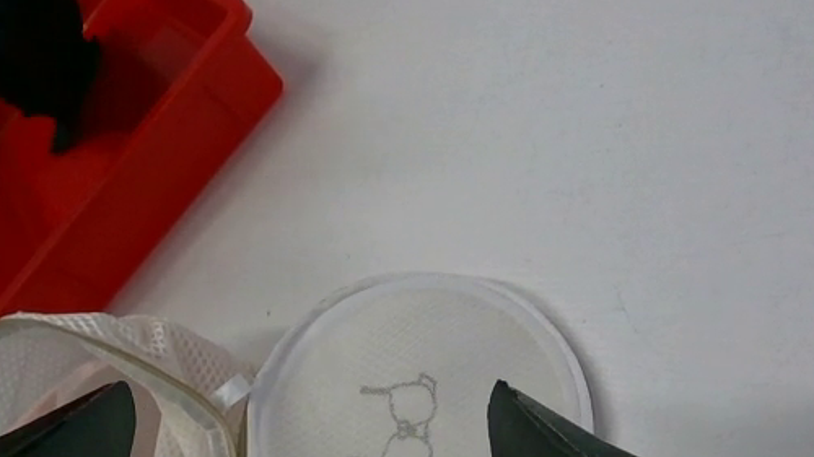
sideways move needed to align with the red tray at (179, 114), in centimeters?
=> Approximately 10.3cm left.
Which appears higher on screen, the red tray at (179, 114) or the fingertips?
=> The red tray at (179, 114) is higher in the picture.
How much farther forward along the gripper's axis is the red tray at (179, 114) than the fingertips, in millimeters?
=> The red tray at (179, 114): 316mm.
